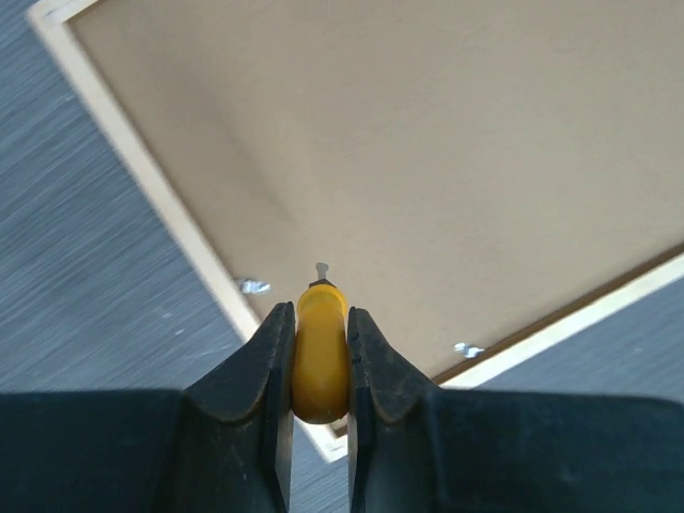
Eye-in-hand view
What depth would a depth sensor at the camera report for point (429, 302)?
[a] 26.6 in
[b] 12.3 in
[b]
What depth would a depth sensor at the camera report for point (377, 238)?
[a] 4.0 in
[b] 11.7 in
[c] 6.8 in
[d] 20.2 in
[b]
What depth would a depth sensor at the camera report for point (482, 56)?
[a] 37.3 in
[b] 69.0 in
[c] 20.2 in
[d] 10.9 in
[d]
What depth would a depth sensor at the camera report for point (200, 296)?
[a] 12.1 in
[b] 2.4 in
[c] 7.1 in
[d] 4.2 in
[a]
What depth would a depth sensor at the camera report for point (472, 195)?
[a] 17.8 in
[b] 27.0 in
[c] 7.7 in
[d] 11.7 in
[d]
